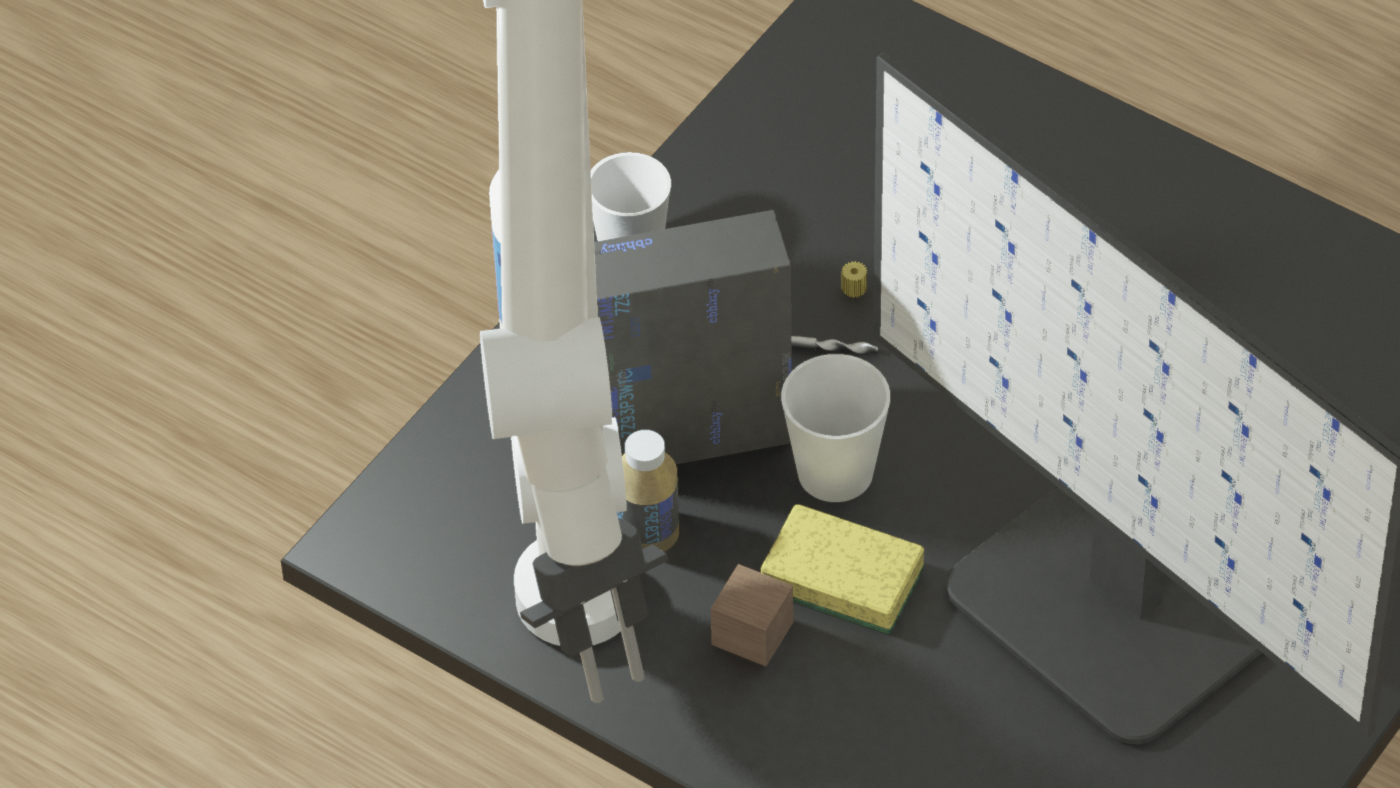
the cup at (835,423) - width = 0.07 meters
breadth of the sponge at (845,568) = 0.08 meters
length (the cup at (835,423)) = 0.12 meters
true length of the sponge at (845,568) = 0.11 meters
